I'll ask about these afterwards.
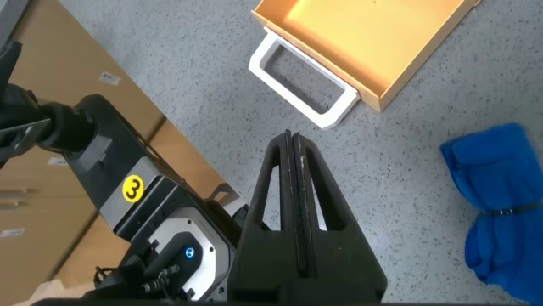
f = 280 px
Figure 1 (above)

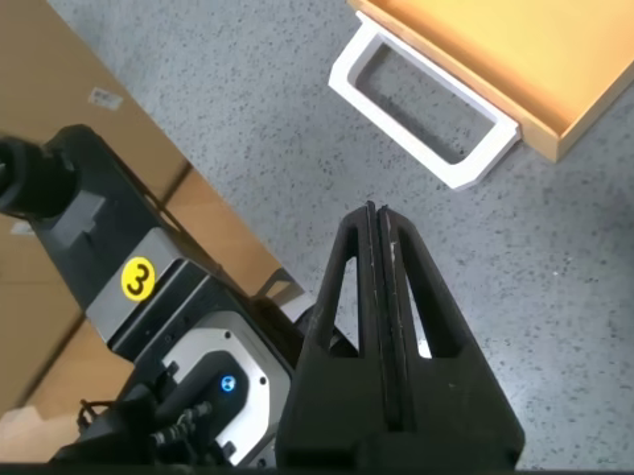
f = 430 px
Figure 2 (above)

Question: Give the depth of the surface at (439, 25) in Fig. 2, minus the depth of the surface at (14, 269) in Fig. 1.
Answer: -42.0 inches

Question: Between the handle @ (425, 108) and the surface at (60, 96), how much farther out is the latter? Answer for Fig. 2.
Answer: ~26.9 inches

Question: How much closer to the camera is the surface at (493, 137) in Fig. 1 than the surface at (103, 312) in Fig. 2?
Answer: 10.1 inches

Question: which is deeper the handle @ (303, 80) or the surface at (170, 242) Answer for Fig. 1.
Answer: the surface at (170, 242)

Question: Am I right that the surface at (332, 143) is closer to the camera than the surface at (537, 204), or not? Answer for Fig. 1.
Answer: no

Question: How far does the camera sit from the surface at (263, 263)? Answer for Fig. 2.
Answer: ~49.2 inches

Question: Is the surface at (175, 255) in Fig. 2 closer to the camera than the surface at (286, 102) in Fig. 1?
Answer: no

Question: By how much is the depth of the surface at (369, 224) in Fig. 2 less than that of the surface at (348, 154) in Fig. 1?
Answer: 9.1 inches

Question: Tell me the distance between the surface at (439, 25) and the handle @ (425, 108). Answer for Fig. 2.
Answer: ~2.6 inches

